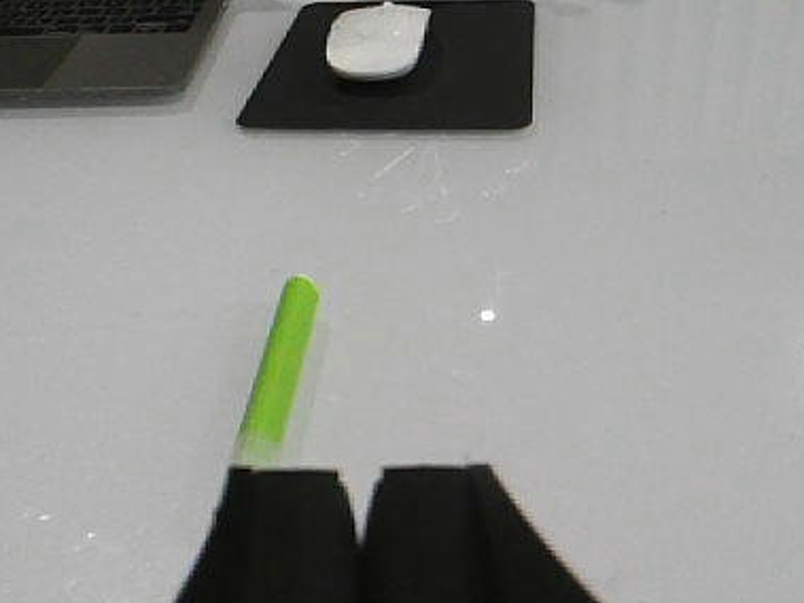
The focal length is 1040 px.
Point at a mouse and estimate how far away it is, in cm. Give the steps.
Position in the image: (376, 43)
Edges: (327, 41), (423, 41)
Span in pixels = 423 - 327 = 96 px
Physical span ≈ 5.7 cm
Distance from the camera = focal length * physical span / span in pixels = 1040 * 5.7 / 96 = 61.8 cm
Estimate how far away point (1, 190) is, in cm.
53.7
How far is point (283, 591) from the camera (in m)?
0.094
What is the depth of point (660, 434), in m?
0.353
